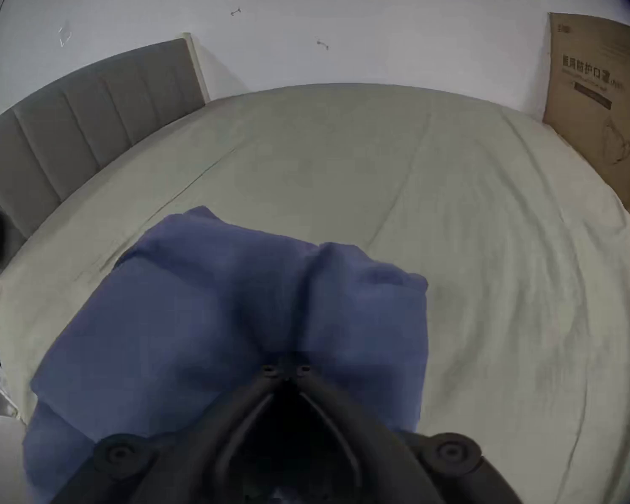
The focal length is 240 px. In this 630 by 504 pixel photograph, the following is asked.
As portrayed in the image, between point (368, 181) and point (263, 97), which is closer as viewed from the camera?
point (368, 181)

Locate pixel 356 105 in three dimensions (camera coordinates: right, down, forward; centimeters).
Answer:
(10.7, -34.4, 49.9)

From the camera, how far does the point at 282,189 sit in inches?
10.21

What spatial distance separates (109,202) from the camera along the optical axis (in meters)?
0.325

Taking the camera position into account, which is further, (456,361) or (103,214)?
(103,214)

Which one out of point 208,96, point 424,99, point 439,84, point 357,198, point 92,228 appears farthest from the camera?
point 208,96

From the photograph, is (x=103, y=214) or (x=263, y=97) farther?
(x=263, y=97)

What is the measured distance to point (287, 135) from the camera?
0.384 m

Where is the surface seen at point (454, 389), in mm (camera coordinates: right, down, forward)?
(83, 77, 110)

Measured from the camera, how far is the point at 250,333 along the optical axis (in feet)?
0.389

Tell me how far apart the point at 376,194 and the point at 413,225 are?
5.6cm

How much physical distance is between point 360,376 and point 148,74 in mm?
1070

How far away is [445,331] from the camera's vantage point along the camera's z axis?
135mm

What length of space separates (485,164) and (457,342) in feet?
0.919

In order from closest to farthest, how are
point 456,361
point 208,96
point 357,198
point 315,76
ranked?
point 456,361
point 357,198
point 315,76
point 208,96

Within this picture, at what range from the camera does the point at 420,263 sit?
0.174 m

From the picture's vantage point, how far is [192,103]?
0.837 metres

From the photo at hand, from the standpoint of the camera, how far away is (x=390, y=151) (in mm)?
305

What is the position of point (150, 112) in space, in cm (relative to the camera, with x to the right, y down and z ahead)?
(-58.8, -52.5, 64.6)

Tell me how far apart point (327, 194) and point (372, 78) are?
2.708 ft

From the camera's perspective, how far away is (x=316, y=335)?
0.114 m

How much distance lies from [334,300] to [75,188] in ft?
2.655

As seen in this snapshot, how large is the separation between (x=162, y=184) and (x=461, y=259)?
41.0 cm
